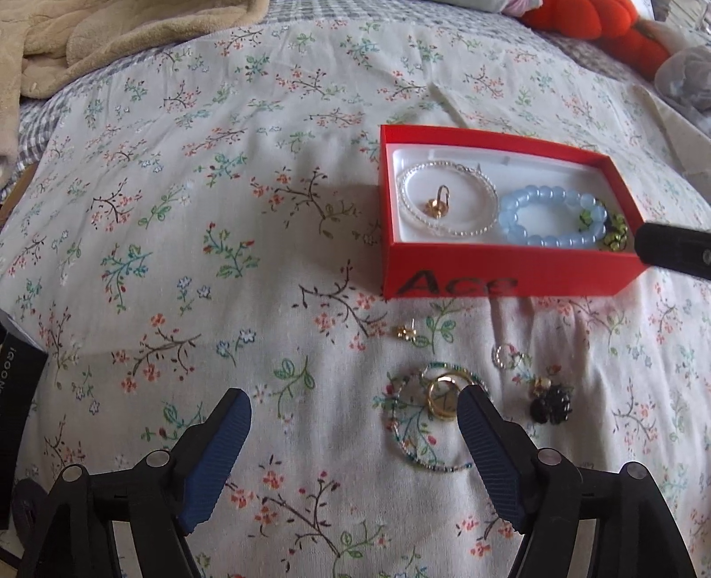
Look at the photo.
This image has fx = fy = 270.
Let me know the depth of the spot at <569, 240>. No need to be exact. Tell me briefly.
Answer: Maybe 16cm.
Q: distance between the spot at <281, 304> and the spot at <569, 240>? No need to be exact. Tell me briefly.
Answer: Roughly 17cm.
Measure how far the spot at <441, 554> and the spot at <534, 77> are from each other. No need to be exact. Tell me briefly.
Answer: Somewhere around 52cm.
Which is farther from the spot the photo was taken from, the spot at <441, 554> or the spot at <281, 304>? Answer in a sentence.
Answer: The spot at <281, 304>, it's more distant.
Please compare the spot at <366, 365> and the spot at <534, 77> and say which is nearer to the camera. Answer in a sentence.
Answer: The nearer one is the spot at <366, 365>.
